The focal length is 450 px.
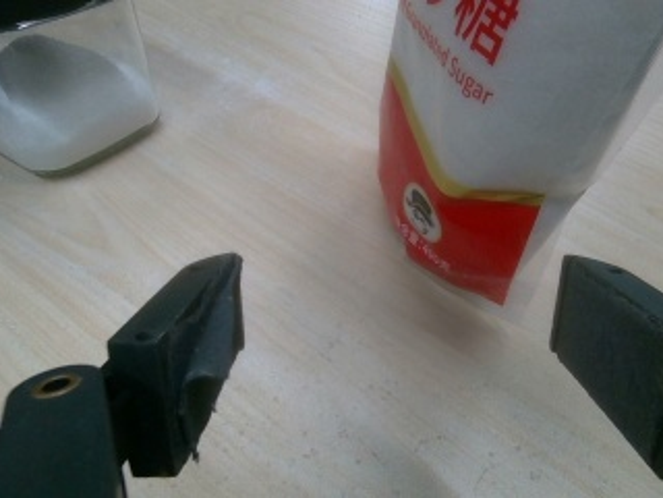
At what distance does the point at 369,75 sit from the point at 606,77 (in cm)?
21.2

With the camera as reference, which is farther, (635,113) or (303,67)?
(303,67)

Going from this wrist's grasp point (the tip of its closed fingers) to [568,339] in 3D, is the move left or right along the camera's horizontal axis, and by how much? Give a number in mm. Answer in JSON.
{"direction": "right", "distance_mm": 36}

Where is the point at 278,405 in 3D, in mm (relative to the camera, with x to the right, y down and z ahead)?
(-17, 52, 151)

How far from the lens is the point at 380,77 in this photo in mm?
290

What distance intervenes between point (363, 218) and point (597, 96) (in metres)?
0.120

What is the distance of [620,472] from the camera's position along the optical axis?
141 mm

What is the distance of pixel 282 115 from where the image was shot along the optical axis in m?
0.257

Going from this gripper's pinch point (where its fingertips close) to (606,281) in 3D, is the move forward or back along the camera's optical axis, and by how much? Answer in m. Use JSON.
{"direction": "back", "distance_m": 0.029}

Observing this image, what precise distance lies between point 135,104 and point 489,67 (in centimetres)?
17.6

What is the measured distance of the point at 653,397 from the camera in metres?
0.070

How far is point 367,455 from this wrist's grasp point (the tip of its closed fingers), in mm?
66

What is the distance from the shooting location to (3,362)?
0.158 meters

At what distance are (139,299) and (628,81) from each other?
0.555 feet

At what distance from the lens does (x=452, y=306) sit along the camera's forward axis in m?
0.179

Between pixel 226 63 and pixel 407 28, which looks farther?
pixel 226 63

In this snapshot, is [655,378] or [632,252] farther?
[632,252]

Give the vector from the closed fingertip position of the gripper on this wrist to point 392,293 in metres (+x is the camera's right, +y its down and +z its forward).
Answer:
(0.010, 0.012, 0.070)

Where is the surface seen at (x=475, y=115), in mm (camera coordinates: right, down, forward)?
(39, -36, 120)

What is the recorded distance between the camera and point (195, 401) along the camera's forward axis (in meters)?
0.073

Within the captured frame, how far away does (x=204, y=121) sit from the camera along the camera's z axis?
0.249 meters

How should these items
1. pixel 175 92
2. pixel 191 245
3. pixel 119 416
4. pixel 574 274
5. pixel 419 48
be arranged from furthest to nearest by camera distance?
pixel 175 92, pixel 191 245, pixel 419 48, pixel 574 274, pixel 119 416

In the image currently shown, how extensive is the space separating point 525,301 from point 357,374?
7.8cm

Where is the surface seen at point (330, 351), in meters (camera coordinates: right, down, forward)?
(0.000, 0.037, 0.164)

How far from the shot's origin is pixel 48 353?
160 millimetres

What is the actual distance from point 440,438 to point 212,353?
0.097 m

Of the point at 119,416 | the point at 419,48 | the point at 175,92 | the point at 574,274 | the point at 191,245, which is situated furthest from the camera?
the point at 175,92
